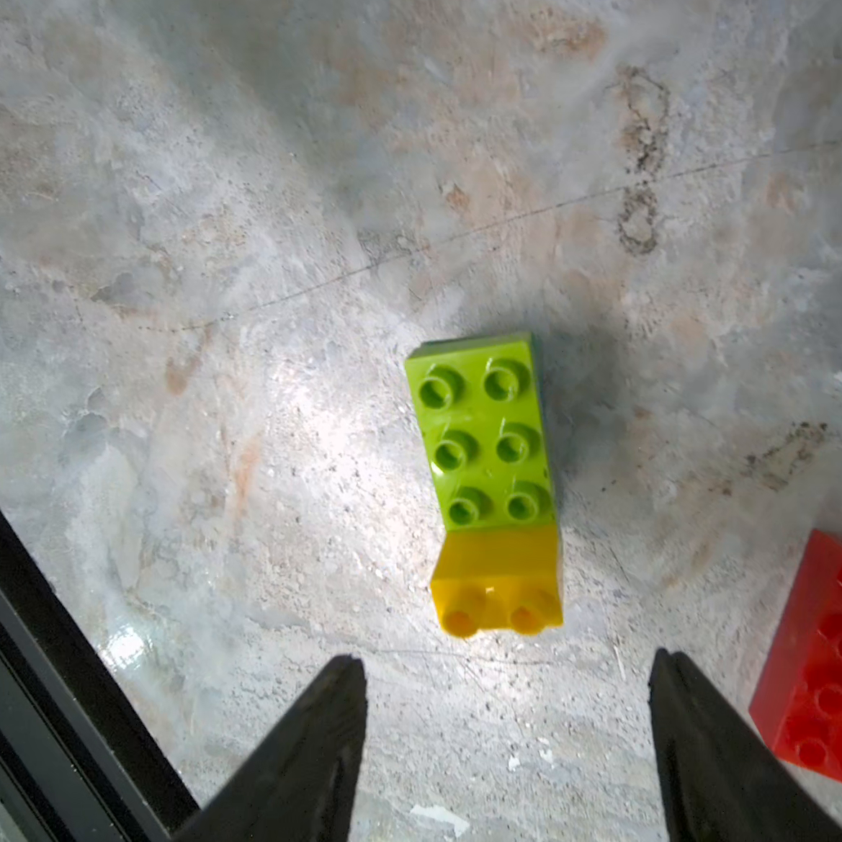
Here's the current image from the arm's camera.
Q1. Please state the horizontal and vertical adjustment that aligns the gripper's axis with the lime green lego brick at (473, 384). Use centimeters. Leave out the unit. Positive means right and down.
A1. [-0.6, -3.9]

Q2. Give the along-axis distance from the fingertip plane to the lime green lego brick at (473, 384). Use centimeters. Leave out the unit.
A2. 4.5

